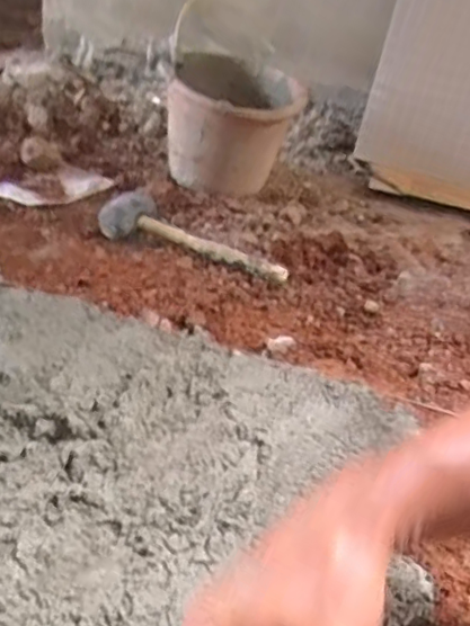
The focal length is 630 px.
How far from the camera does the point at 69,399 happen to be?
69.3 centimetres

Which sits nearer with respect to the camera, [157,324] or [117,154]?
[157,324]

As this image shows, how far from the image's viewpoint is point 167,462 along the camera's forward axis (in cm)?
64.8

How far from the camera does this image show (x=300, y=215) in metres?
1.17

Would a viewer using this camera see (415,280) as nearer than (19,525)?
No

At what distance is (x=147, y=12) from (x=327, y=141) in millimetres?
578

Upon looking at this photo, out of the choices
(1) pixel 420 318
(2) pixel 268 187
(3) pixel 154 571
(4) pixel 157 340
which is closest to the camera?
(3) pixel 154 571

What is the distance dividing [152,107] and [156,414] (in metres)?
1.01

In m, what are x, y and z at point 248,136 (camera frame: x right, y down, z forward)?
(0.023, -0.304, 1.135)

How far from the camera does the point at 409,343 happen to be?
0.90 m

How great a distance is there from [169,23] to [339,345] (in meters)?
1.14

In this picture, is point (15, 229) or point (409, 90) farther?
point (409, 90)

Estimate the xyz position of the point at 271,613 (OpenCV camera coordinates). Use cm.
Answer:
(1.3, 11.0, 22.3)

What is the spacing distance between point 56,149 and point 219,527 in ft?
2.87

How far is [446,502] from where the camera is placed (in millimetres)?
257

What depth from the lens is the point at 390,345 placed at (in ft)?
2.95

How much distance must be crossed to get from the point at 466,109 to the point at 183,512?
1.06m

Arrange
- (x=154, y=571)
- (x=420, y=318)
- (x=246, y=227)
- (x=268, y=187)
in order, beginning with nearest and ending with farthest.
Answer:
1. (x=154, y=571)
2. (x=420, y=318)
3. (x=246, y=227)
4. (x=268, y=187)

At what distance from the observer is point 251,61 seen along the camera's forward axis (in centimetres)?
152.9

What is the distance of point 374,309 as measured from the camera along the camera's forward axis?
98.4 cm

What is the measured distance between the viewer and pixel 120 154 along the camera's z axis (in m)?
1.32

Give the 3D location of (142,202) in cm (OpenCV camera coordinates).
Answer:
(-14.7, -17.4, 101.9)

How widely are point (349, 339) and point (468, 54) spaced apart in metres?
0.74
